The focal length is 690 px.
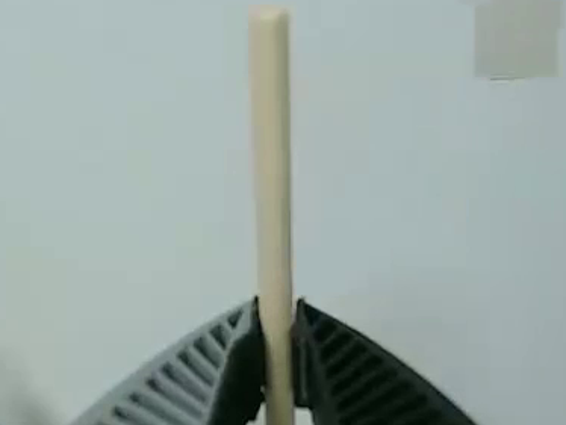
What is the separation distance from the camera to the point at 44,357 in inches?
19.51

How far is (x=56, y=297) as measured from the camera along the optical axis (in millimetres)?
478

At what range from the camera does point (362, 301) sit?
0.501 m

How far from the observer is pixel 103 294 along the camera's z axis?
1.577 feet

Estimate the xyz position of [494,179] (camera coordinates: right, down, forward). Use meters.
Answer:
(0.147, -0.023, 0.473)

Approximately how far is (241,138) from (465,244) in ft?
0.588

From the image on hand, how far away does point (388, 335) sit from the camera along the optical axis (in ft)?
1.686

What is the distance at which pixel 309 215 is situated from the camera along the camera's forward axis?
46.9cm

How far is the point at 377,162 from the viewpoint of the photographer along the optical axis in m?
0.458

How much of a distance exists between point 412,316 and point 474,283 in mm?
52

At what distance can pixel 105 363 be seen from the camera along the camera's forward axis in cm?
50.3

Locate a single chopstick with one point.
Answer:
(271,168)

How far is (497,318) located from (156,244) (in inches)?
10.22

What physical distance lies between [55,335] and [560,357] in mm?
382

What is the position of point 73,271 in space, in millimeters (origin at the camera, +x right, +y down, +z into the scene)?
(-142, 40, 472)
